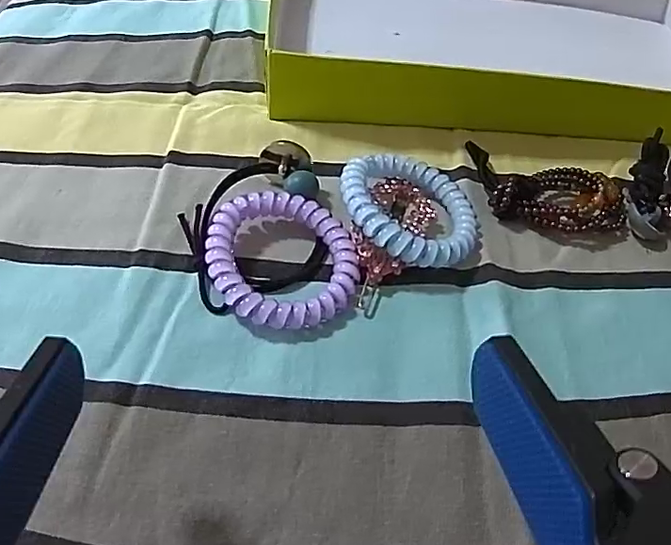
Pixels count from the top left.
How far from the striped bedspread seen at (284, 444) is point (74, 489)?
6.0 centimeters.
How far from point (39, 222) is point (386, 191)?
13.4 centimeters.
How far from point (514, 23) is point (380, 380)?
25.0 centimeters.
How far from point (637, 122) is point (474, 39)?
10.6 centimeters.
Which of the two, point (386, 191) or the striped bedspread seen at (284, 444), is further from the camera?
Point (386, 191).
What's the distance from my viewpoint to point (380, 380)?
17.3 centimeters.
